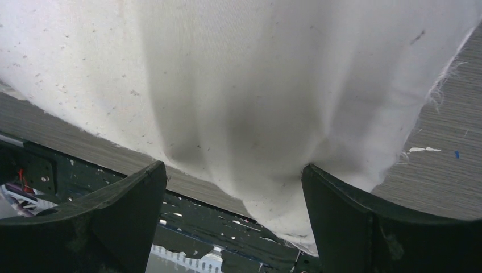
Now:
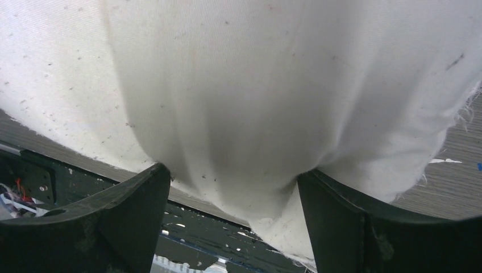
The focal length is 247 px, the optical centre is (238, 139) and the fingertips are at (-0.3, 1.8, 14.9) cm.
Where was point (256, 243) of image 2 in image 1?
[250, 231]
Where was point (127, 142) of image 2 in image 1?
[130, 112]
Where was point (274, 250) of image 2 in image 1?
[268, 237]
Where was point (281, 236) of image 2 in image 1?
[276, 219]
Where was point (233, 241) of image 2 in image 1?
[229, 230]
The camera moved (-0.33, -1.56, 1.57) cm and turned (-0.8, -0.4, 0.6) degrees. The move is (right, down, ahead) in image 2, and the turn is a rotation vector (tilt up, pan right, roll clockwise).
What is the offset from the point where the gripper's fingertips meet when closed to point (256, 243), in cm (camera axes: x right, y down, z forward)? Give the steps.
Same point in image 1: (250, 231)
Lens distortion: small
With the camera's turn undone = (250, 231) rotated by (0.8, 0.4, -0.6) degrees = (253, 227)
Disparity in y = 227 - 243 = -16 px
Pixels from centre = 227 - 139 = 88 px
Depth = (focal length * move down - pixels from centre * move ahead) / disparity = (247 * (-1.56) - 88 * 1.57) / (-16) = (-385.32 - 138.16) / (-16) = -523.48 / (-16) = 32.7 cm
Right of the camera = (x - centre x) * depth / focal length = (256 - 238) * 32.7 / 247 = 2.4 cm
Down from the camera = (y - centre y) * depth / focal length = (243 - 139) * 32.7 / 247 = 13.8 cm
Offset = (right, down, depth) - fingertips = (2.4, 13.8, 32.7) - (-0.3, 1.8, 14.9) = (2.7, 12.0, 17.8) cm
Between the fingers? no
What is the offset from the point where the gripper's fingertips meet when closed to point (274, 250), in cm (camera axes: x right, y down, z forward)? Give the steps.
Same point in image 1: (268, 237)
Lens distortion: small
With the camera's turn undone = (268, 237) rotated by (0.8, 0.4, -0.6) degrees = (271, 233)
Disparity in y = 233 - 250 = -17 px
Pixels from centre = 233 - 139 = 94 px
Depth = (focal length * move down - pixels from centre * move ahead) / disparity = (247 * (-1.56) - 94 * 1.57) / (-17) = (-385.32 - 147.58) / (-17) = -532.9 / (-17) = 31.3 cm
Right of the camera ~ 4.7 cm
Down from the camera ~ 14.2 cm
Offset = (right, down, depth) - fingertips = (4.7, 14.2, 31.3) - (-0.3, 1.8, 14.9) = (5.0, 12.4, 16.4) cm
Between the fingers? no
